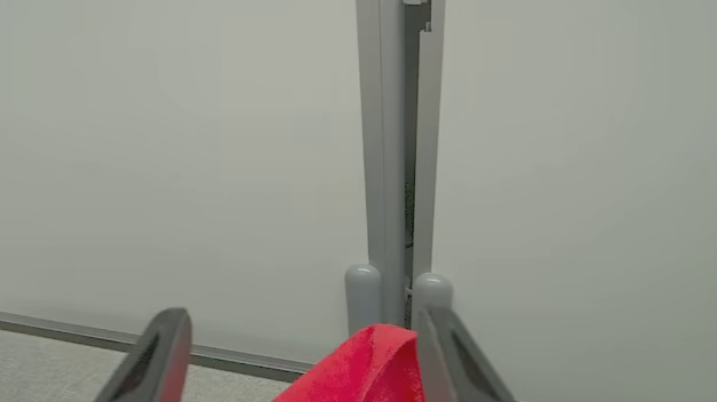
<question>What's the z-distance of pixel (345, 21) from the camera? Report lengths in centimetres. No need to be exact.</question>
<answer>About 48 centimetres from the camera.</answer>
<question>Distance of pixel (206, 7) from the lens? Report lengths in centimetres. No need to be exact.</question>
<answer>It's roughly 50 centimetres from the lens.</answer>
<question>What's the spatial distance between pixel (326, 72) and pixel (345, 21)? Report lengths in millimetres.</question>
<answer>roughly 45 millimetres</answer>
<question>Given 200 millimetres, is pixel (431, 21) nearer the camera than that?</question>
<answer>no</answer>
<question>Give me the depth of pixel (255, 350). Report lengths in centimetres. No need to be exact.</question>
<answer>Its depth is about 68 centimetres.</answer>
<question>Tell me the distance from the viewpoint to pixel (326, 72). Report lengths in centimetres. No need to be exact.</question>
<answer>Somewhere near 50 centimetres.</answer>
